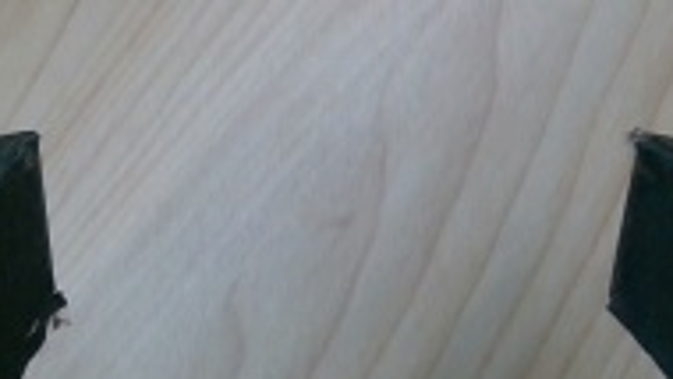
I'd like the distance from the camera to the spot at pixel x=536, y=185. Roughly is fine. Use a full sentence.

Measured from the camera, the spot at pixel x=536, y=185 is 0.16 meters away.

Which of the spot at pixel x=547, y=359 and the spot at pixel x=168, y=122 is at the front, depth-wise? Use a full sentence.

Of the spot at pixel x=547, y=359 and the spot at pixel x=168, y=122, the lower depth value goes to the spot at pixel x=547, y=359.

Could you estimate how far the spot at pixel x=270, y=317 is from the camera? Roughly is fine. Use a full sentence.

The depth at the spot at pixel x=270, y=317 is 0.17 meters.

